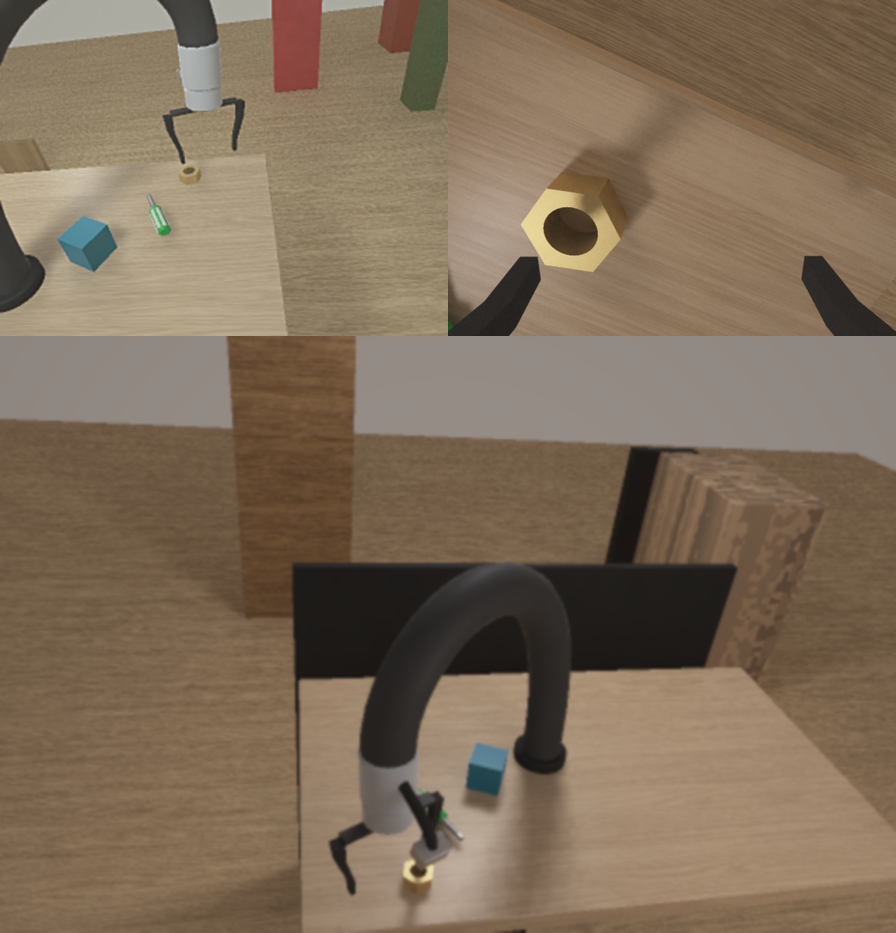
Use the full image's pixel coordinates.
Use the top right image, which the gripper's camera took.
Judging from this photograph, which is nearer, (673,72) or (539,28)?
(539,28)

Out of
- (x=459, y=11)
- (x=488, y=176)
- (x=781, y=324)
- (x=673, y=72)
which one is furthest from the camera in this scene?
(x=673, y=72)

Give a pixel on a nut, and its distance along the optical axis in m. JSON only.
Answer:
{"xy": [566, 239], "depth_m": 0.181}

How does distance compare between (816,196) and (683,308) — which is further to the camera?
(683,308)

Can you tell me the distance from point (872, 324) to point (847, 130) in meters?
0.812

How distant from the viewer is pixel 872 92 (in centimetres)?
81.0

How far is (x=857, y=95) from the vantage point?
813 mm

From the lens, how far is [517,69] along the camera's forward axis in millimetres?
164

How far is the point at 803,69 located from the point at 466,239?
0.757 metres

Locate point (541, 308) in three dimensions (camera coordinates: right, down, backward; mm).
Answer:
(-72, 78, -210)

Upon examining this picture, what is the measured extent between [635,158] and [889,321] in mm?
1105

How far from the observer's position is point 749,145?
0.170m

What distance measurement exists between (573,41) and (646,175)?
68 mm

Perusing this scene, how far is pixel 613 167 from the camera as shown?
0.582ft

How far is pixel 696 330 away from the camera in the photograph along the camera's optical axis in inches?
8.20

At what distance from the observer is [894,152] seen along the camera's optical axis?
33.54 inches

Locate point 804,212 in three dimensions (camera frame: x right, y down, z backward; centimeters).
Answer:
(6.2, 2.1, -18.0)

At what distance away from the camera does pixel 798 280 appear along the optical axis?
0.633 ft
